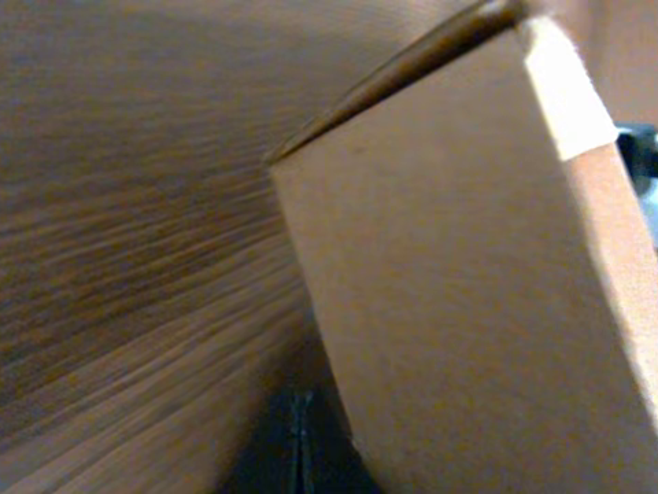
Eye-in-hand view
How far from the camera would you say the point at x=128, y=140 is?
(A) 4.8 centimetres (B) 18.8 centimetres (C) 2.4 centimetres (D) 9.5 centimetres
D
How far from the camera would you say the point at x=115, y=364 is?
(A) 20.2 centimetres (B) 40.9 centimetres (C) 10.0 centimetres
C
How far from the camera would you say the point at x=237, y=324 is?
(A) 13.1 centimetres (B) 20.2 centimetres (C) 8.5 centimetres (D) 5.6 centimetres
A
How far from the camera would you say the point at x=183, y=465 is?
(A) 5.9 centimetres (B) 12.2 centimetres
B
How far from the camera would you say the point at x=276, y=301 is?
(A) 14.4 centimetres (B) 8.2 centimetres
A
How far from the camera would you say the point at x=41, y=155 is?
(A) 13.8 centimetres (B) 40.2 centimetres (C) 8.1 centimetres (D) 23.6 centimetres
C
Between the point at x=276, y=301 and the point at x=183, y=465, what's the distance?
(A) 16.3 centimetres (B) 9.4 centimetres (C) 5.5 centimetres (D) 28.1 centimetres
C
